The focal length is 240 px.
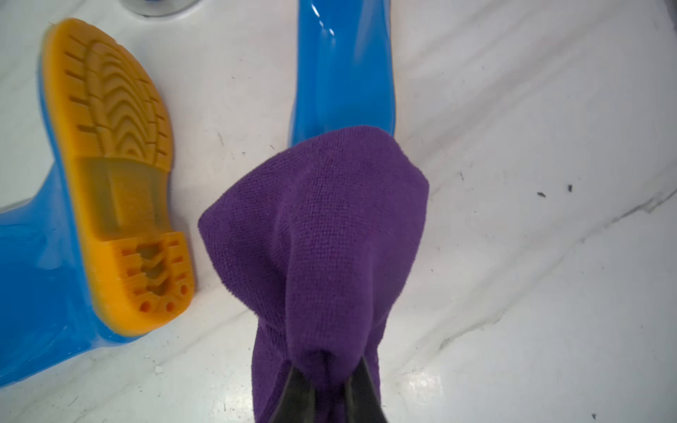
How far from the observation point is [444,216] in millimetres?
191

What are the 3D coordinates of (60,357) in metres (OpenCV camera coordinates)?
(-0.224, 0.113, 0.195)

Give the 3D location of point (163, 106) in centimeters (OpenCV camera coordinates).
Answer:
(-16.6, -9.7, 23.6)

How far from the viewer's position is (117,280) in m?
0.162

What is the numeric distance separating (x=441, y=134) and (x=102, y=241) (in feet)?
0.874

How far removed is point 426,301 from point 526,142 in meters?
0.144

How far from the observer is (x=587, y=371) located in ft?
0.538

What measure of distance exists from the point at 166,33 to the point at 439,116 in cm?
29.4

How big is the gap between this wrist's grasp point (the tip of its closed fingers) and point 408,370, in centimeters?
11.7

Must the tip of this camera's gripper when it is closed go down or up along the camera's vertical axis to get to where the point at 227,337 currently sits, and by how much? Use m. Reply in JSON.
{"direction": "down", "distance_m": 0.049}

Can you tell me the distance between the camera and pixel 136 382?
0.207m

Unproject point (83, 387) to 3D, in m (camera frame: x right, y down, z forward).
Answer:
(-0.223, 0.148, 0.212)

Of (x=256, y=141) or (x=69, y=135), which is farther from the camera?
(x=256, y=141)

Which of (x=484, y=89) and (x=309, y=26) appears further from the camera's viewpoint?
(x=484, y=89)

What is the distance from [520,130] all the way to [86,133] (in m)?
0.326

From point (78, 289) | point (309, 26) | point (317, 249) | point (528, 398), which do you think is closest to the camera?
point (317, 249)

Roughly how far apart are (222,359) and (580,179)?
1.037ft

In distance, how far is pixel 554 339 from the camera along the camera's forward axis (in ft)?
0.555

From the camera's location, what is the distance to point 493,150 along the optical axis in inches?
7.58

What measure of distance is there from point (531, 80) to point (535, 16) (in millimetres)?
57

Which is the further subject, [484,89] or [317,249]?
[484,89]

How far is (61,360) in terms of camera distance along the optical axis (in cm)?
19.7

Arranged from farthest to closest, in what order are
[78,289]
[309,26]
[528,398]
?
[78,289] → [528,398] → [309,26]

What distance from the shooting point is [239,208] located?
8.8 centimetres

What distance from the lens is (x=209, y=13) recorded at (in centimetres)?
25.2

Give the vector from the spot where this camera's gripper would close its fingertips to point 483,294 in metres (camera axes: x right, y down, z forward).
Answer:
(0.111, 0.008, 0.085)

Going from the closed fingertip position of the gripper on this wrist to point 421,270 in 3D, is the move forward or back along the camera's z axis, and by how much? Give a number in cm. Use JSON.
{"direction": "forward", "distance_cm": 9.3}
